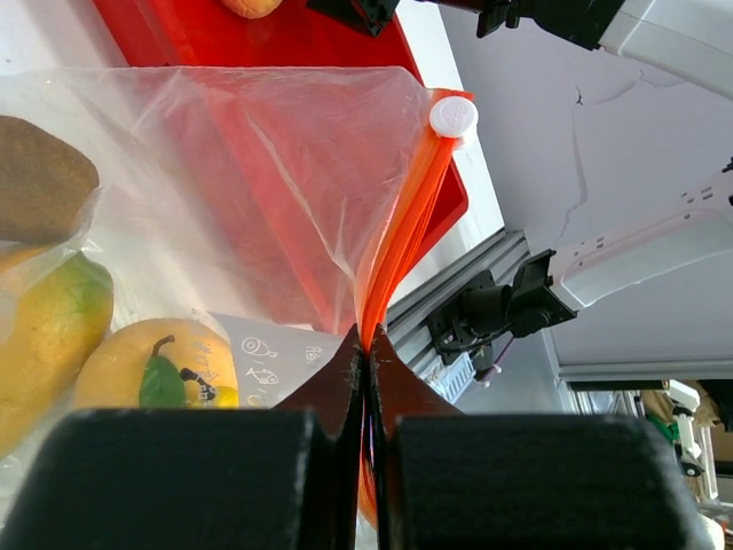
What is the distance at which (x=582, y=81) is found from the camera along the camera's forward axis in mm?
722

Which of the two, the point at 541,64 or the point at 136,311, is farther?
the point at 541,64

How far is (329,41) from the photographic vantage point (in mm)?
494

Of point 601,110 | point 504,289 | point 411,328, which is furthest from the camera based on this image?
point 601,110

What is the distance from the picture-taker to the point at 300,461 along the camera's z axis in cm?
3.4

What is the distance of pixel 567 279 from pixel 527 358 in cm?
30.3

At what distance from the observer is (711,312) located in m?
0.731

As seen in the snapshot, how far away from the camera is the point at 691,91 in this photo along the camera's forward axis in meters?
0.653

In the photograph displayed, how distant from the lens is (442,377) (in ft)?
1.840

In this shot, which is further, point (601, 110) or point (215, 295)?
point (601, 110)

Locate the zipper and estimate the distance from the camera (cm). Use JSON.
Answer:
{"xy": [403, 206], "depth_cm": 12.9}

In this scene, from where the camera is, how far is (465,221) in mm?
699

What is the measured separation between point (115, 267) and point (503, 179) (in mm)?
718

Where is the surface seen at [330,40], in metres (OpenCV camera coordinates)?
(-0.045, -0.265, 0.495)

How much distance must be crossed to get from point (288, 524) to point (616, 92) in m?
0.840

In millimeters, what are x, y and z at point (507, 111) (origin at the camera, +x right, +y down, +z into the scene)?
(246, -299, 798)

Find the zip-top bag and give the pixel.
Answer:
(253,160)

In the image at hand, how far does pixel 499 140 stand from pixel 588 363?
1.524ft

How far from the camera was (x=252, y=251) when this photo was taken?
33.6 cm
